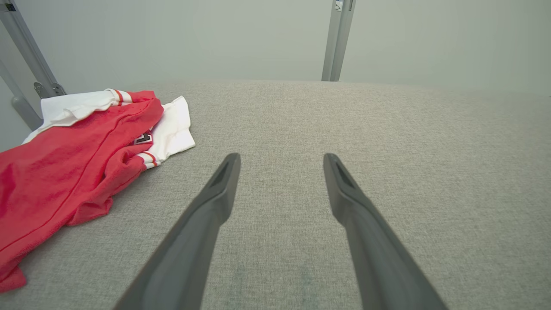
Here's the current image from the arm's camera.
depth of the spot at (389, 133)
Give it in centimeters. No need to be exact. 28cm
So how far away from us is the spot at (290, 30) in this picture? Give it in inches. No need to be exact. 26in
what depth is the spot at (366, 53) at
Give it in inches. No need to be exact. 28in
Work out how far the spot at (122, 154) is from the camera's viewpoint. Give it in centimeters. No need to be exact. 19cm
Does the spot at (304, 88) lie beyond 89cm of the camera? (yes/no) no
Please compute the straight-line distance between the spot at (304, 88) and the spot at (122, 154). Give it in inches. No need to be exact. 12in
